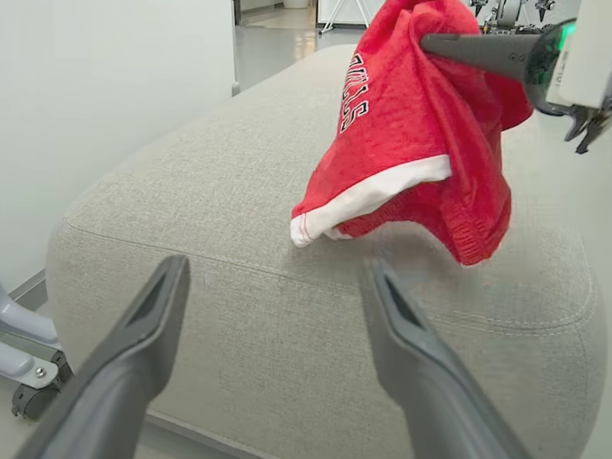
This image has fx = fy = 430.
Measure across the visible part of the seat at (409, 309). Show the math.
Physical size ≈ 53.6 cm
Opposite edges: (116, 167), (600, 403)
Size in pixels = √((600 - 116)² + (403 - 167)²) = 538 px
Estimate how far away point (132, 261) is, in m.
0.421
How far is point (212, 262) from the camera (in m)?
0.394
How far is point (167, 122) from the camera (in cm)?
108.2
